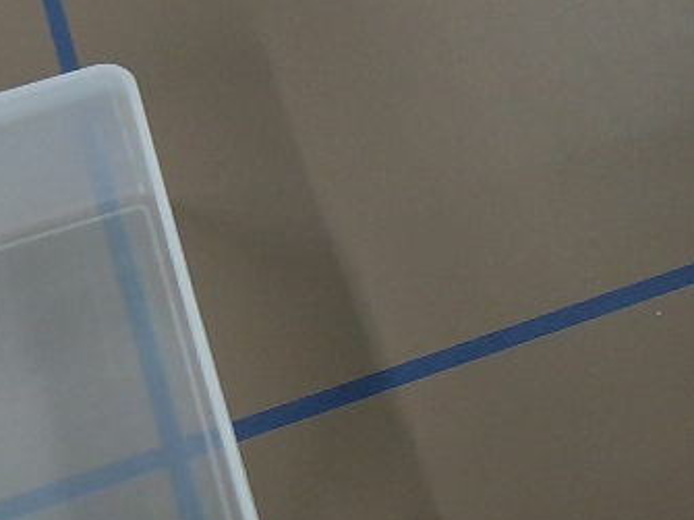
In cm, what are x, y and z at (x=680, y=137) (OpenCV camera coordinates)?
(17.6, -6.5, 50.9)

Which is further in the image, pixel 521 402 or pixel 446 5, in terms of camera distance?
pixel 446 5

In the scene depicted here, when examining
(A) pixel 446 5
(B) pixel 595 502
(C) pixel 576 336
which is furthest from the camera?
(A) pixel 446 5

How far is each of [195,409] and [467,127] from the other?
203 millimetres

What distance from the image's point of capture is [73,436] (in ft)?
1.468

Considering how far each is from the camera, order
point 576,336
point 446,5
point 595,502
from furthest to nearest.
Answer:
1. point 446,5
2. point 576,336
3. point 595,502

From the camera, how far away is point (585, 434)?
447 mm

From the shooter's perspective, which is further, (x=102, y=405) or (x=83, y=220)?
(x=83, y=220)

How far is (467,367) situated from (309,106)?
0.541ft

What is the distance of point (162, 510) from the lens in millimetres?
433

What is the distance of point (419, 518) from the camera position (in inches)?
16.99

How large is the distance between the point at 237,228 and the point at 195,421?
0.100 m

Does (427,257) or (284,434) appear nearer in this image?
(284,434)

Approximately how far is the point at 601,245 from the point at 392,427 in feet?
0.465

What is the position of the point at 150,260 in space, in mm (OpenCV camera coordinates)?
(-98, 0, 483)

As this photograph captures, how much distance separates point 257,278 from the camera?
1.569ft

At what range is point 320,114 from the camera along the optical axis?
515mm

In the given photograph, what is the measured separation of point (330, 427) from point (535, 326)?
0.365 feet

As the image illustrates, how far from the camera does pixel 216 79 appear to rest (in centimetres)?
52.4

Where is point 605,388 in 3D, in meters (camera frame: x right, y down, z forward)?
(0.123, 0.061, 0.455)

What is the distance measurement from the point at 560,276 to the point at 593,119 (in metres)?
0.094

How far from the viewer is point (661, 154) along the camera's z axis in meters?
0.505

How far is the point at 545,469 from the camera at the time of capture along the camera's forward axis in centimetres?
44.0
